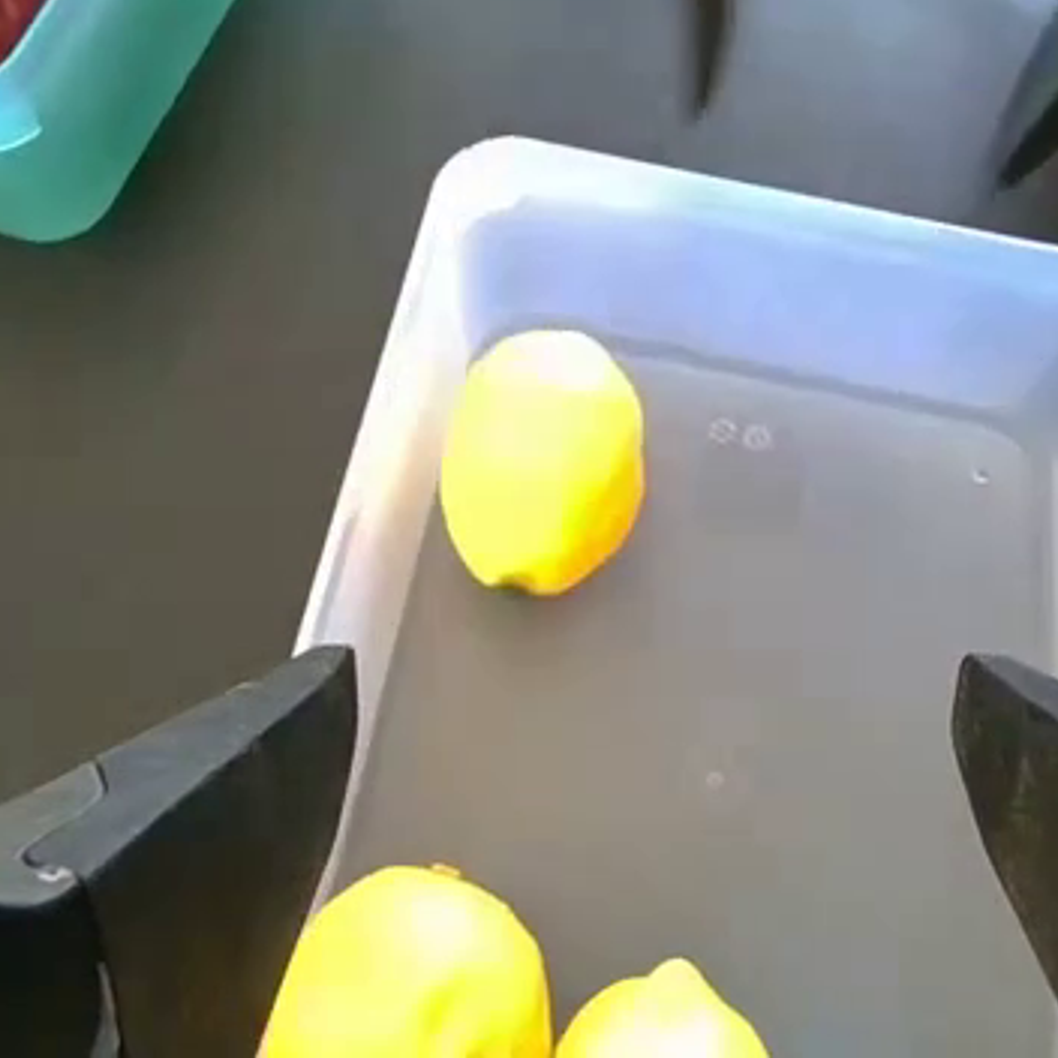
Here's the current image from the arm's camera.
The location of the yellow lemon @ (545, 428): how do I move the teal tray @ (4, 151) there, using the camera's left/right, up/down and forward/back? right: 0.136 m; down: 0.071 m; back: 0.019 m
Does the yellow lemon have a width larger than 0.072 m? no
